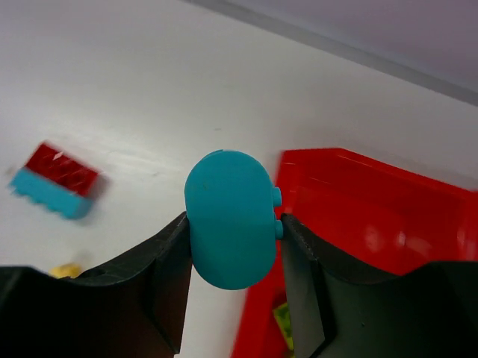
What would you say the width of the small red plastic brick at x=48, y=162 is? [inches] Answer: 1.1 in wide.
